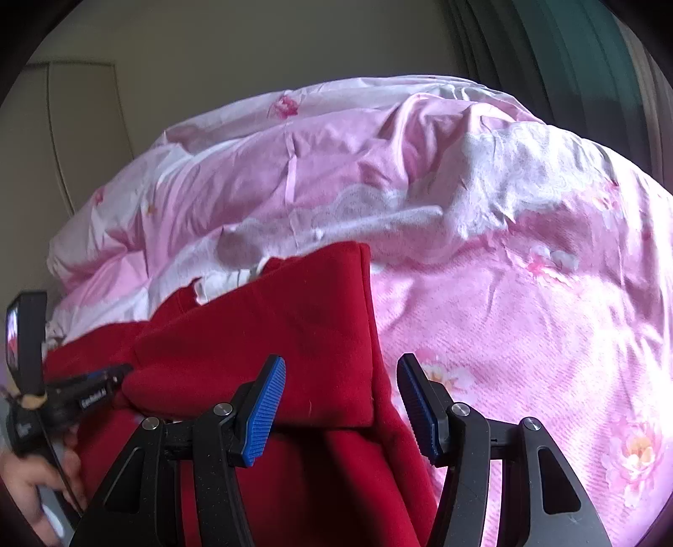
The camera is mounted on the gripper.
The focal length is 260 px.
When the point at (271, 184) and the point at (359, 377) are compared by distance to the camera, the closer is the point at (359, 377).
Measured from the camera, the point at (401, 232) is 26cm away.
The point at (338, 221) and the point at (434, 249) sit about 12cm from each other.
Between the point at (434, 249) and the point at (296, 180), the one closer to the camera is the point at (434, 249).
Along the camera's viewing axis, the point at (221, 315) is 22cm out.
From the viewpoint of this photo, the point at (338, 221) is 31cm away.
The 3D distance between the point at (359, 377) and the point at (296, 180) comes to 26cm.
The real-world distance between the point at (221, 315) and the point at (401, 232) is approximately 19cm.
